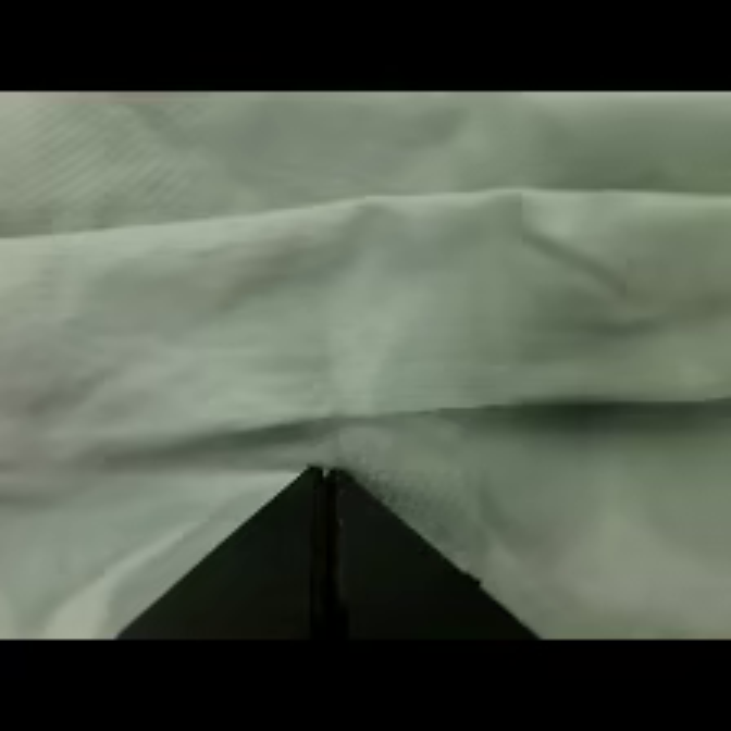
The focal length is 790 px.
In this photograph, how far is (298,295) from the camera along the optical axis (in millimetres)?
148
